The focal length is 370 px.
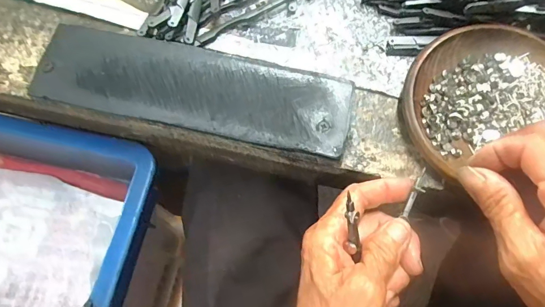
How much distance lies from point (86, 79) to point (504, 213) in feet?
0.875

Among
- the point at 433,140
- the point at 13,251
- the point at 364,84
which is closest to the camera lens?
the point at 433,140

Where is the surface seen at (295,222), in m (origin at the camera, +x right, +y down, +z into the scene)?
(0.019, 0.055, 0.301)

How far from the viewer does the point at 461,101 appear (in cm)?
24.3

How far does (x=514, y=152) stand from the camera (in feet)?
0.646

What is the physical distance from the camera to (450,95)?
9.67 inches

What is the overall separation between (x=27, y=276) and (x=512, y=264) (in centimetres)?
36.4

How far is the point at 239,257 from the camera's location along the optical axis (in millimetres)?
290

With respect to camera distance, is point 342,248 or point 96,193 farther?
point 96,193

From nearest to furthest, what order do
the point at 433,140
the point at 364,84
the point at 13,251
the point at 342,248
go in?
1. the point at 342,248
2. the point at 433,140
3. the point at 364,84
4. the point at 13,251

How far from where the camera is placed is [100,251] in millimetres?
267

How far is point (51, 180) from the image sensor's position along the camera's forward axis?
349 millimetres

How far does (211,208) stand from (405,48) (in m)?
0.187

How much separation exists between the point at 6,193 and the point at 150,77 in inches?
8.15

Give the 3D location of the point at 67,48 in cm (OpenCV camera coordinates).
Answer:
(-14.3, -7.3, 26.1)

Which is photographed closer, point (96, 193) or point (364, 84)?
point (364, 84)

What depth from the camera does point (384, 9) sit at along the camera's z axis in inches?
11.18

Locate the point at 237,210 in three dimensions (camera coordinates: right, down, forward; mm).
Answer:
(-28, 45, 298)

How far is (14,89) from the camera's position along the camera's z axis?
0.862ft

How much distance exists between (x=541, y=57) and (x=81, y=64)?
1.021 ft

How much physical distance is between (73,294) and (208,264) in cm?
13.4

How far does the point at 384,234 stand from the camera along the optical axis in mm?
218
